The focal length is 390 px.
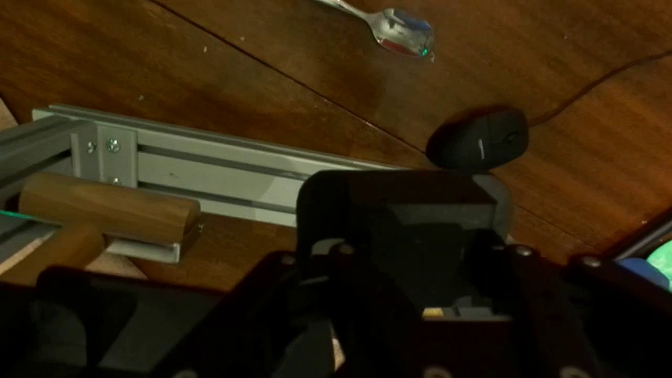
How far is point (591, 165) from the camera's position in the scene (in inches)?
17.80

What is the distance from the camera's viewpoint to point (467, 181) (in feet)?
0.550

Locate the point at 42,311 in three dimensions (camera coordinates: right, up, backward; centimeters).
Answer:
(-13.5, -5.5, -17.5)

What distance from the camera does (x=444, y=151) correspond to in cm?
42.1

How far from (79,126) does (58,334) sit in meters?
0.244

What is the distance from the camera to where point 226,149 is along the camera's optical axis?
393mm

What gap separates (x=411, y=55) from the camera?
382mm

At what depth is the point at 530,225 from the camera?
18.94 inches

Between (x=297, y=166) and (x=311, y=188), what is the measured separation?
0.761 ft

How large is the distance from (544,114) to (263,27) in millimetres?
317

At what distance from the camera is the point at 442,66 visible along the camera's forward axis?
1.330ft

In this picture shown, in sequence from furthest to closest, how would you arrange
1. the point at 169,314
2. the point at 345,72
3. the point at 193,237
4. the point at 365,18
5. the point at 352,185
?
1. the point at 345,72
2. the point at 365,18
3. the point at 193,237
4. the point at 169,314
5. the point at 352,185

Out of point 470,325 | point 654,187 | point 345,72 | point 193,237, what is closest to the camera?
point 470,325

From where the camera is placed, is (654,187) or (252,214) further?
(654,187)

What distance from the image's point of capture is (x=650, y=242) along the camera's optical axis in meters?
0.473

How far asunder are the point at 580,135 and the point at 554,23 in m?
0.130

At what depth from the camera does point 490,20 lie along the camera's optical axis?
38.9 centimetres

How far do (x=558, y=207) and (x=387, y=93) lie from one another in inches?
10.14

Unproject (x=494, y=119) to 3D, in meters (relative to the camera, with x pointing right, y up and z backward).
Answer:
(0.163, 0.074, -0.404)

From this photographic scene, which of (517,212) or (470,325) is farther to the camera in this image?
(517,212)

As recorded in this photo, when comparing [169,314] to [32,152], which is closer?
[169,314]

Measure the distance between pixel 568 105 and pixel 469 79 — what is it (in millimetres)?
116

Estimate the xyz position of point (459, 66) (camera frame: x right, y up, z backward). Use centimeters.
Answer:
(12.7, 13.0, -40.6)
